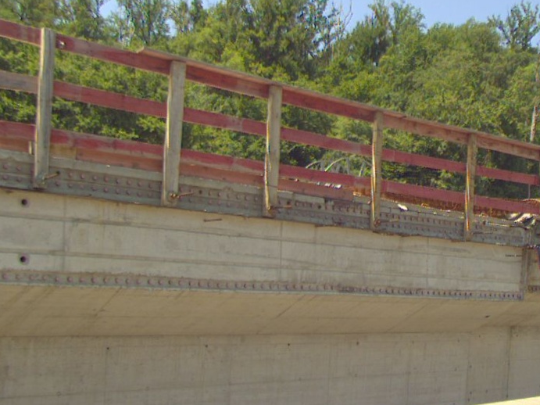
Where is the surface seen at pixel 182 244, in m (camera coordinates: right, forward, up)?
(-0.94, 8.48, -0.44)

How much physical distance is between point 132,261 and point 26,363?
1.62m

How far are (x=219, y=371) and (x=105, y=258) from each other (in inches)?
106

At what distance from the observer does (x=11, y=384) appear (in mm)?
8276

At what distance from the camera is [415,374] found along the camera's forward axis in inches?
478

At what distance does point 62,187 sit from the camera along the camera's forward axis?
7688 mm

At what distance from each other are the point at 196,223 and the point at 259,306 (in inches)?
60.9

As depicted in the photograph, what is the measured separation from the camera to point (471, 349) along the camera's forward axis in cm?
1320

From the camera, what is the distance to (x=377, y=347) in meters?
11.6

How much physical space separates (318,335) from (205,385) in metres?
1.97

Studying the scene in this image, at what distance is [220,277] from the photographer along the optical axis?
8.79 m

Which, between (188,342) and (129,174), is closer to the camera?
(129,174)

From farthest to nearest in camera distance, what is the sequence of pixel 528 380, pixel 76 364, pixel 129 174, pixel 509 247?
1. pixel 528 380
2. pixel 509 247
3. pixel 76 364
4. pixel 129 174

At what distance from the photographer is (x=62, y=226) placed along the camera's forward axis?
7.66 m

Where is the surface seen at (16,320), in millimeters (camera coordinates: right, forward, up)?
(-2566, 8027, -1164)

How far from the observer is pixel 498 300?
1217cm

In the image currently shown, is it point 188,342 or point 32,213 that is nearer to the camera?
point 32,213

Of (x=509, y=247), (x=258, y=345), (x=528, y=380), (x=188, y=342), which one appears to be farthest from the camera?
(x=528, y=380)

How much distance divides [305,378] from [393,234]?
2.30 metres

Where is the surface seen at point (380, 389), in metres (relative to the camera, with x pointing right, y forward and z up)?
(1.72, 11.68, -2.78)

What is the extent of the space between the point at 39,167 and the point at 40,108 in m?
0.53

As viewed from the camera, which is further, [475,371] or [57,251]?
[475,371]

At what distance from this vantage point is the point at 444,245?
1117cm
